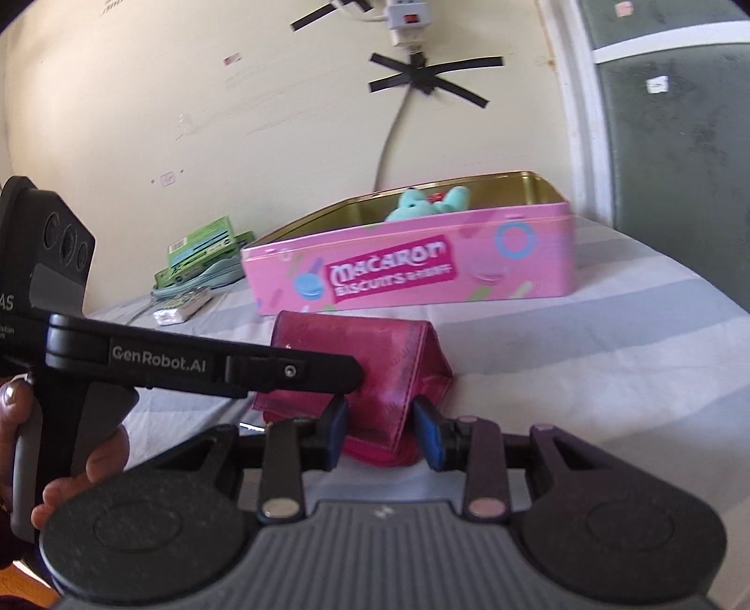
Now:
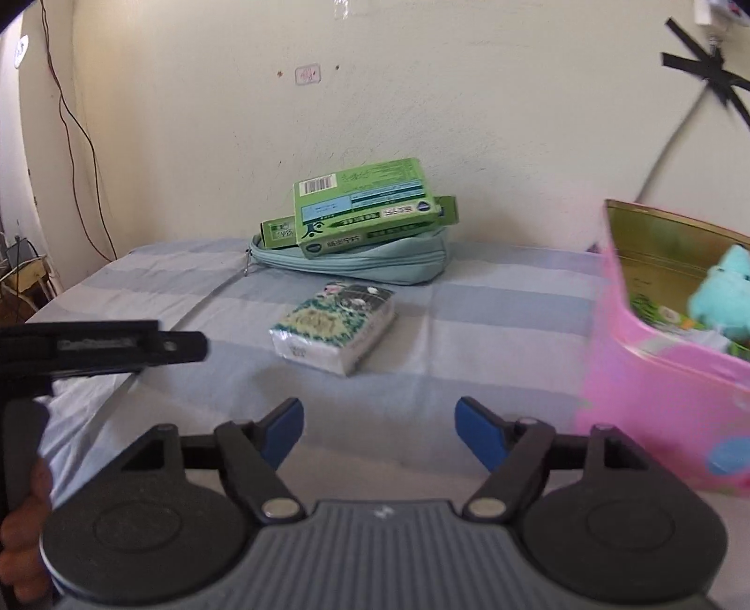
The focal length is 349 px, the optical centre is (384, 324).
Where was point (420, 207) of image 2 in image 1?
[225, 242]
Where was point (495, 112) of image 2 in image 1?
[269, 172]
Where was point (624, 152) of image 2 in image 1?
[356, 163]
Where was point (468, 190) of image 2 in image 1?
[267, 224]
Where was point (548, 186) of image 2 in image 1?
[313, 205]
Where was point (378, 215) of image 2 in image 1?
[205, 252]
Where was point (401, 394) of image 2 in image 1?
[201, 320]
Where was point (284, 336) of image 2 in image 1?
[162, 313]
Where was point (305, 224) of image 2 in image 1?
[172, 267]
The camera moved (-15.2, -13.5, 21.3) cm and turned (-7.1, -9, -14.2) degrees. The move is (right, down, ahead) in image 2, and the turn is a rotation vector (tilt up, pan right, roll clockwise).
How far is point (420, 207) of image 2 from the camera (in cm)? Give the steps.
In image 1: (225, 242)
Lens distortion: too large to triangulate
Depth ≈ 27.9 cm
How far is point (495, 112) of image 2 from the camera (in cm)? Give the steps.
In image 1: (269, 172)
Lens distortion: too large to triangulate
Depth ≈ 30.1 cm
